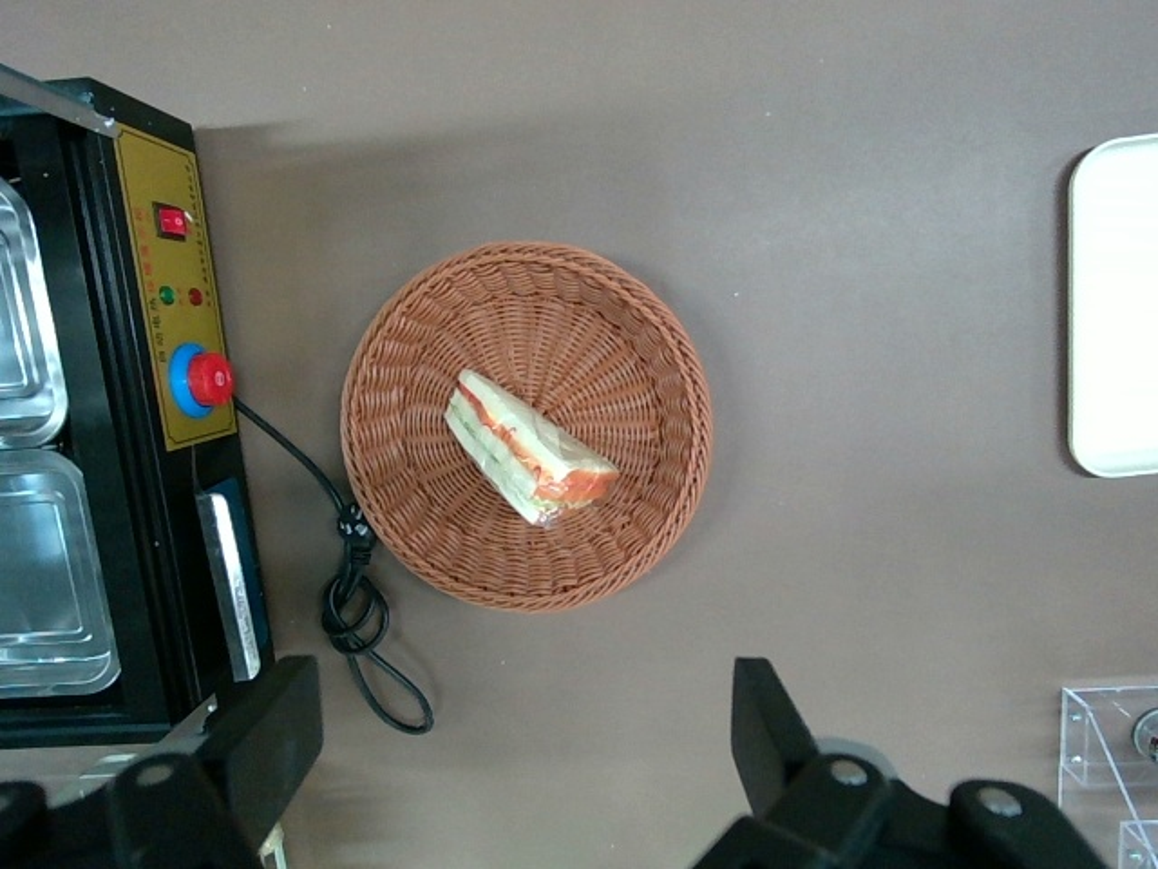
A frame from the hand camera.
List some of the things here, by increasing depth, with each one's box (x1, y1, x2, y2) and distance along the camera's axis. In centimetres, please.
1. wrapped sandwich: [445, 369, 619, 527]; 48.4 cm
2. black toaster oven: [0, 80, 273, 748]; 50.1 cm
3. clear plastic container: [0, 179, 67, 449]; 50.3 cm
4. white tray: [1069, 134, 1158, 478]; 54.1 cm
5. clear plastic container: [0, 449, 119, 697]; 55.2 cm
6. brown wicker basket: [342, 243, 711, 610]; 57.0 cm
7. clear acrylic box: [1058, 684, 1158, 869]; 62.6 cm

